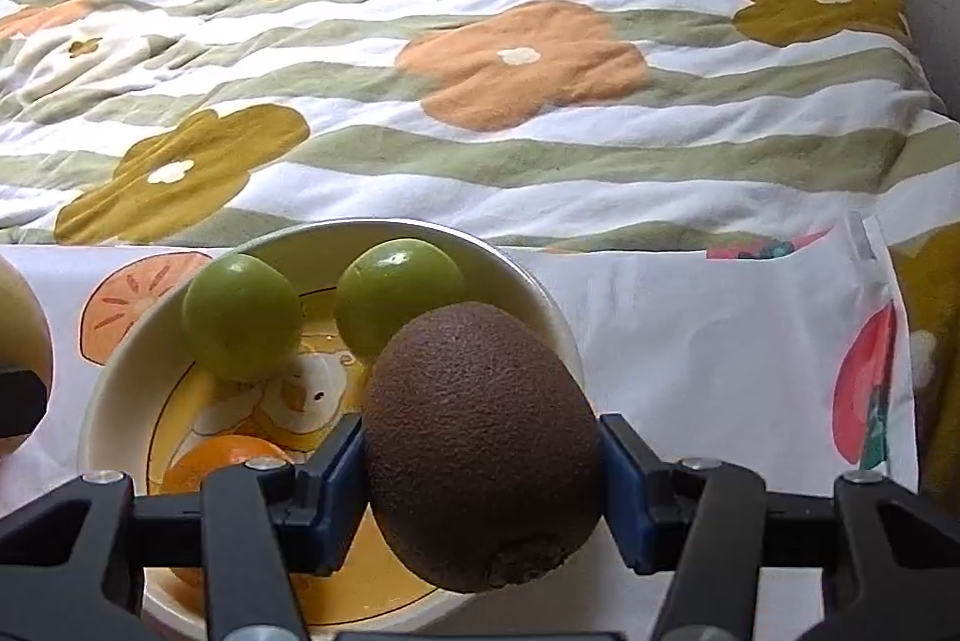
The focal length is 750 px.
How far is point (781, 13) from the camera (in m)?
0.84
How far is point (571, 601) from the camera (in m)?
0.23
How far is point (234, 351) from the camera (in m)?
0.29
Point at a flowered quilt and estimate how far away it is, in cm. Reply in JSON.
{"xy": [579, 78], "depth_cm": 79.9}
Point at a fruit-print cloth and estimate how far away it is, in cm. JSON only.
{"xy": [774, 366], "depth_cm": 29.0}
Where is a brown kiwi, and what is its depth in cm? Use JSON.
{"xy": [485, 475], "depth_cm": 11.4}
